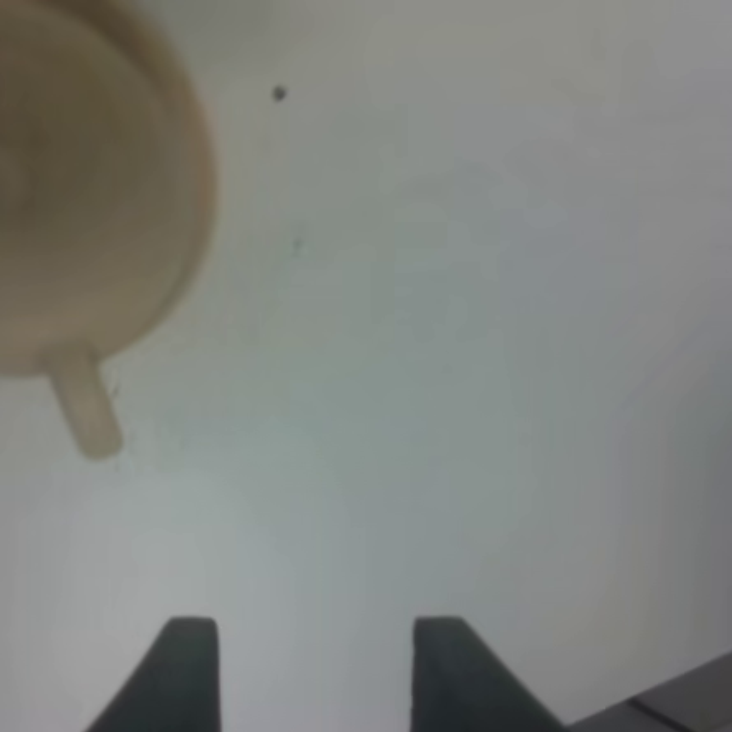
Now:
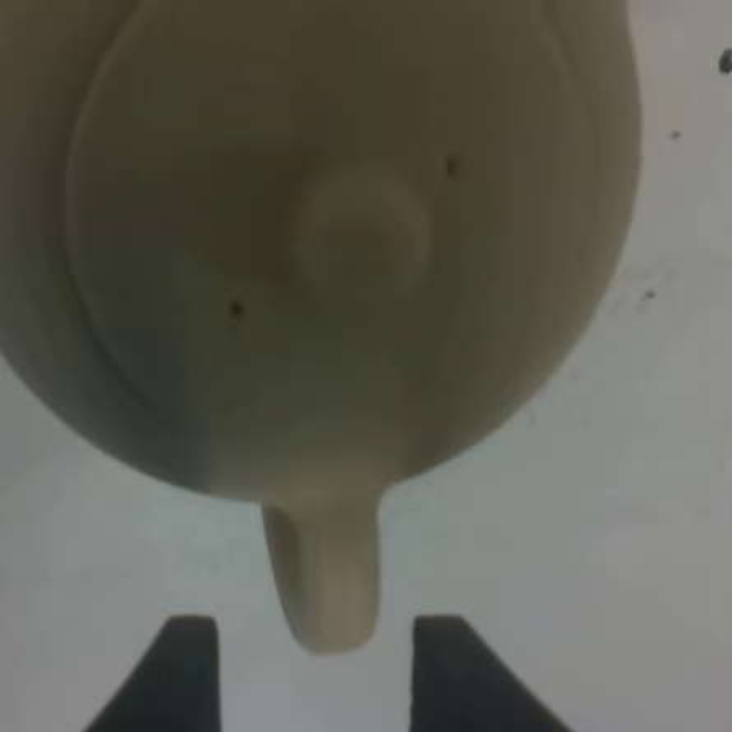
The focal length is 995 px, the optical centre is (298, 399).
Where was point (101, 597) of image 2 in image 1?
[5, 532]
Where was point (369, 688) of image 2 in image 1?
[228, 573]
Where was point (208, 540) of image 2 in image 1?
[72, 471]
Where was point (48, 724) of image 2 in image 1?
out of view
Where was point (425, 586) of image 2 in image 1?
[243, 479]
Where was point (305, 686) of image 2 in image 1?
[179, 580]
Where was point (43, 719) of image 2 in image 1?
out of view
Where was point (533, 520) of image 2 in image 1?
[304, 410]
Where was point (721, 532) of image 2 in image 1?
[444, 392]
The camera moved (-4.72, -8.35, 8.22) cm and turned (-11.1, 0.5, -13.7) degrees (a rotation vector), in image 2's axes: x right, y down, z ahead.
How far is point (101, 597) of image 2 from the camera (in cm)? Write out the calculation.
In image 1: (5, 532)
Lens distortion: small
With the camera's turn undone = (5, 532) rotated by (11.1, -0.5, 13.7) degrees = (-5, 266)
Disparity in y = 266 - 597 = -331 px
Pixels from centre = 266 - 399 = -133 px
Depth = (focal length * move down - pixels from centre * move ahead) / disparity = (995 * (-8.35) - (-133) * 8.22) / (-331) = (-8308.25 - (-1093.26)) / (-331) = -7214.99 / (-331) = 21.8 cm
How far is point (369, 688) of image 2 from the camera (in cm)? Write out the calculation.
In image 1: (228, 573)
Lens distortion: small
With the camera's turn undone = (228, 573) rotated by (11.1, -0.5, 13.7) degrees = (204, 358)
Disparity in y = 358 - 688 = -330 px
Pixels from centre = 358 - 399 = -41 px
Depth = (focal length * move down - pixels from centre * move ahead) / disparity = (995 * (-8.35) - (-41) * 8.22) / (-330) = (-8308.25 - (-337.02)) / (-330) = -7971.23 / (-330) = 24.2 cm
